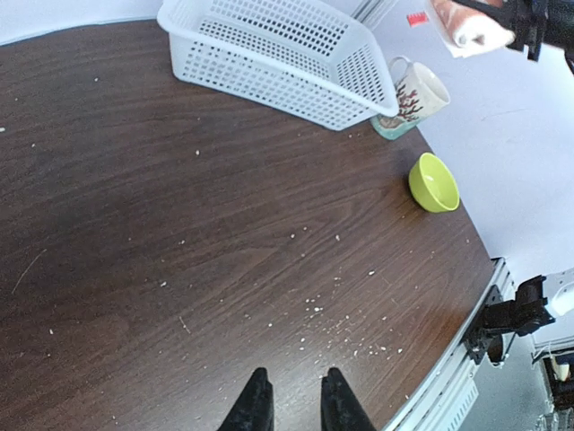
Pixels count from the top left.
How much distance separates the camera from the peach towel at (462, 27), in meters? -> 0.211 meters
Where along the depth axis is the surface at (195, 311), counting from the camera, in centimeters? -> 27.4 centimeters
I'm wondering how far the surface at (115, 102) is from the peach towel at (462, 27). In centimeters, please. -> 39.2 centimeters
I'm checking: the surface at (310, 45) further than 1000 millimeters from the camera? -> no
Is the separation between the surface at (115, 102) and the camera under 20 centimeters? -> no
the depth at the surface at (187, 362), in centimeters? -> 25.2 centimeters
